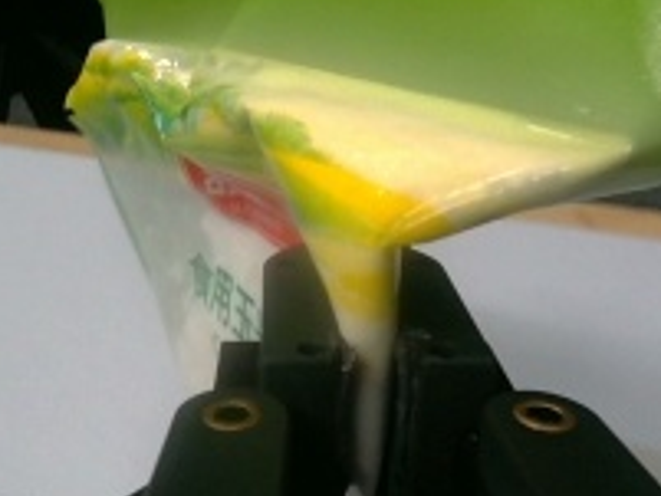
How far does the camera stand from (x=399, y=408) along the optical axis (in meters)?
0.083

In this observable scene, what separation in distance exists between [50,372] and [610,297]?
265 millimetres

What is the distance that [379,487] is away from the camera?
0.087 m

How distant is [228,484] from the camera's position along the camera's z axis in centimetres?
6.1

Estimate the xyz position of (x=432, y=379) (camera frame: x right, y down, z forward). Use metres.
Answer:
(0.011, 0.014, 0.079)

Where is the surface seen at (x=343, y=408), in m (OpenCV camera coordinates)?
(0.001, 0.019, 0.084)

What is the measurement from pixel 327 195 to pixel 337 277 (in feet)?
0.033

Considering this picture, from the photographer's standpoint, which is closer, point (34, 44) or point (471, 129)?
point (471, 129)

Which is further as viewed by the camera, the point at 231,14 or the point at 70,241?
the point at 70,241

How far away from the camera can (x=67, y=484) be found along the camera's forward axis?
0.295 metres

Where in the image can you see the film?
(363, 372)

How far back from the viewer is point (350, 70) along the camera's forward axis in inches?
4.20

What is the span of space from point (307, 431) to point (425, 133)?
0.129 ft

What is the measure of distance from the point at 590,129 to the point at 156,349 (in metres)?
0.286

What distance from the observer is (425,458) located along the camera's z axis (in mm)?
81

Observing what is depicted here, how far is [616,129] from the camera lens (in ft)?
0.292

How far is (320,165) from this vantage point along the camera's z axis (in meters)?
0.090

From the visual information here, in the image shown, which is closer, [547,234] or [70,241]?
[547,234]
